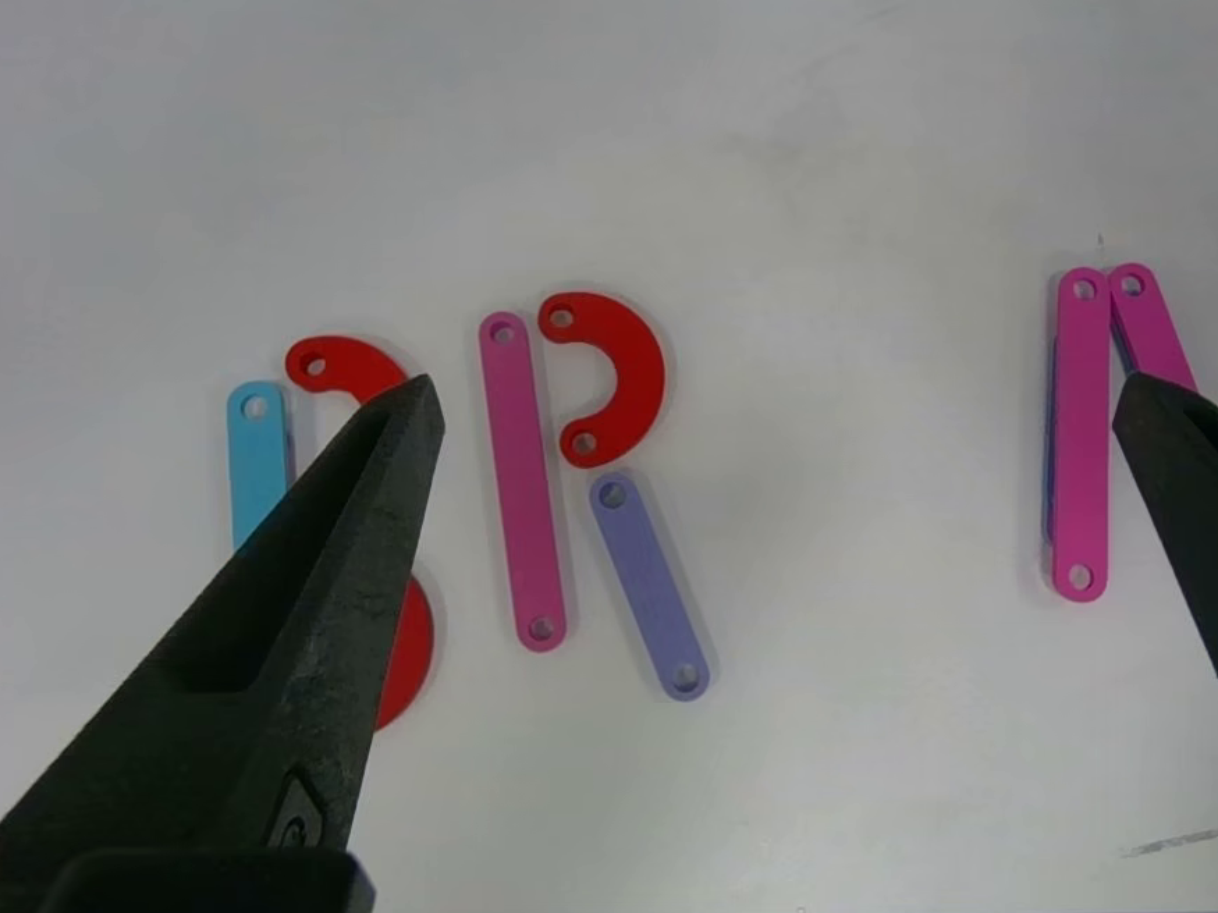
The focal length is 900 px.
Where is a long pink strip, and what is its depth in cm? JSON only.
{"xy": [1082, 305], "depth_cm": 35.1}
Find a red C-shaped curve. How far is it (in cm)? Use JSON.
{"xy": [588, 319], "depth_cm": 35.1}
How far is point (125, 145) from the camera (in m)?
0.366
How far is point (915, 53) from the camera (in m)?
0.386
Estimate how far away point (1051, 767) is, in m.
0.324
